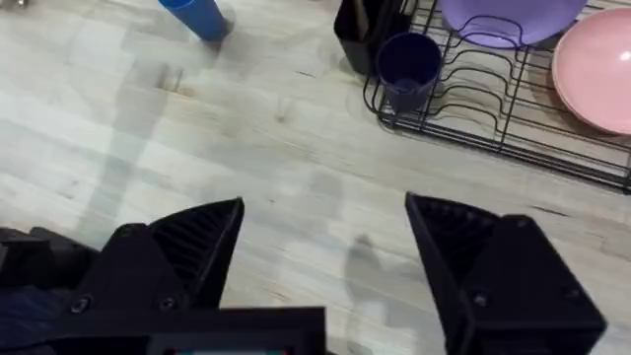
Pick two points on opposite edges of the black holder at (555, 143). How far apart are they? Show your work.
True size ≈ 17.1 cm
Edges: (493, 153), (522, 44)
Size in the image = √((522 − 493)² + (153 − 44)²) = 113 px
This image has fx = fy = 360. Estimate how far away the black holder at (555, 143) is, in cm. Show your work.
Depth = focal length × true size / size in the image = 360 × 17.1 / 113 = 54.5 cm
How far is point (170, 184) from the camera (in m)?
0.590
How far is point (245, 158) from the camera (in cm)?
57.6
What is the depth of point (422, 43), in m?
0.446
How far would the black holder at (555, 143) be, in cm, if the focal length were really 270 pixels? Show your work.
Depth = focal length × true size / size in the image = 270 × 17.1 / 113 = 40.9 cm
